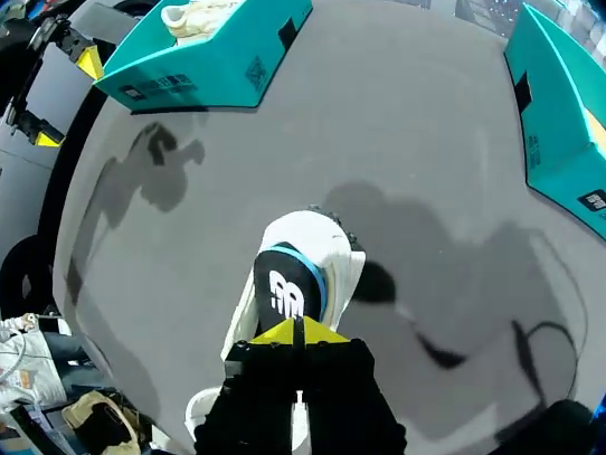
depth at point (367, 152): 10.4 inches
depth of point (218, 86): 10.7 inches
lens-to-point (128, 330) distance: 12.3 inches
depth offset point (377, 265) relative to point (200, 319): -1.5 inches
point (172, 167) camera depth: 13.2 inches
